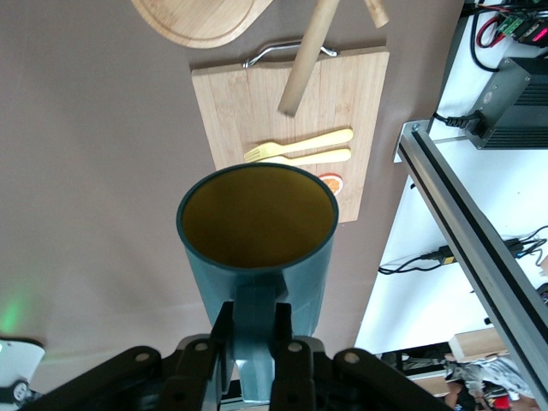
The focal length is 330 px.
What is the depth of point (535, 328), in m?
0.305
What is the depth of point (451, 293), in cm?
104.3
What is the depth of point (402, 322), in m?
1.184
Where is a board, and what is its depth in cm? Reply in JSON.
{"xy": [238, 98], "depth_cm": 41.3}
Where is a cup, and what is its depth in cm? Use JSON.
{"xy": [258, 223], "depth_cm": 22.1}
